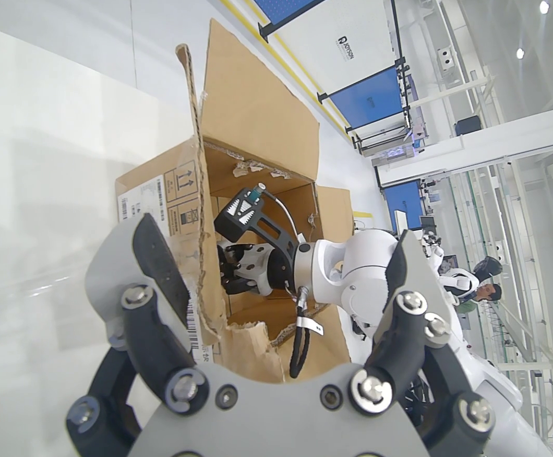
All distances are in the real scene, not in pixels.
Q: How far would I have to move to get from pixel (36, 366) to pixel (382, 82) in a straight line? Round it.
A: 4.0 m
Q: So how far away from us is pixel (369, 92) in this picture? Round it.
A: 3.4 m
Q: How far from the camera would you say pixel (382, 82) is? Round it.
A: 3.2 m
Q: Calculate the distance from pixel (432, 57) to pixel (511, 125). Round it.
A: 1.9 m
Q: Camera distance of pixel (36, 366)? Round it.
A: 0.2 m
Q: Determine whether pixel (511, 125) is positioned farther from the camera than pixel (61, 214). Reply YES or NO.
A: YES
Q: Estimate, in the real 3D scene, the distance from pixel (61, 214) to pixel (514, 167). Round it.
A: 6.8 m
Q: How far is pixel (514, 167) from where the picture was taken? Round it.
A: 4.7 m
